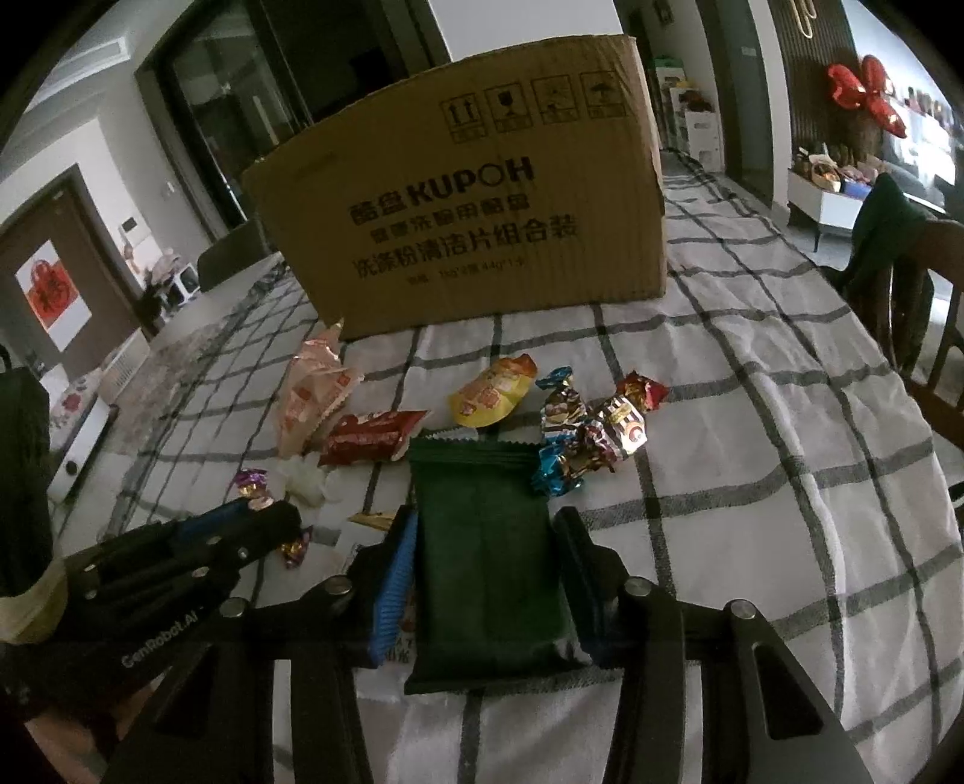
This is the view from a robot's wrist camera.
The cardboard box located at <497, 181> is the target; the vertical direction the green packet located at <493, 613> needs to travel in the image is up.
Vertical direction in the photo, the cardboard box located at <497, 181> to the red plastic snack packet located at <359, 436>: down.
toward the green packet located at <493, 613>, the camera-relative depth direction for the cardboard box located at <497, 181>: closer
